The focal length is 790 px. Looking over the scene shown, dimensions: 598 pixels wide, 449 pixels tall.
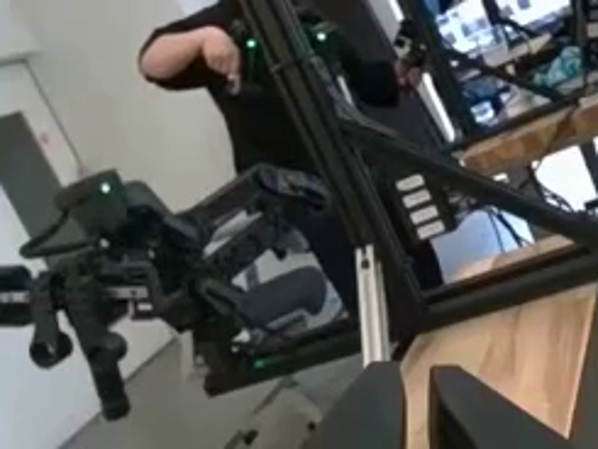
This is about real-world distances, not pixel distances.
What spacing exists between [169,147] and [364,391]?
4649mm

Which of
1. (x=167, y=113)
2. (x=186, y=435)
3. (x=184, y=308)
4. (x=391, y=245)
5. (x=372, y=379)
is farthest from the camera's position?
(x=167, y=113)

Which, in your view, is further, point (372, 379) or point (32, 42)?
point (32, 42)

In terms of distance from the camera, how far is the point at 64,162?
15.812 feet

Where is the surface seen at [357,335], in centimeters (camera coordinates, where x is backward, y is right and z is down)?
(-86.2, 6.5, 12.1)

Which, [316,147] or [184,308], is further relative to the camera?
[184,308]

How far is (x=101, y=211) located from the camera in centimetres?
84.0

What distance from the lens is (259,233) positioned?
37.84 inches

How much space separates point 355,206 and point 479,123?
1.33 metres

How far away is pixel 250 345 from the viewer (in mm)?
951

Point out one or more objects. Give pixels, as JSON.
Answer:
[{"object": "person", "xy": [181, 54]}]

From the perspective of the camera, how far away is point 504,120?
1.97m

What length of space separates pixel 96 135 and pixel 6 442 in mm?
1824

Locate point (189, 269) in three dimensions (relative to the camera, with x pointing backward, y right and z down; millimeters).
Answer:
(-934, -125, 53)

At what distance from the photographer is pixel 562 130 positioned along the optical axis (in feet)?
5.64

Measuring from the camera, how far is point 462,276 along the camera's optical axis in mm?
925

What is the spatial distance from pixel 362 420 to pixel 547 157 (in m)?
1.78

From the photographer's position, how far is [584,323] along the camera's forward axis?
65.2 cm
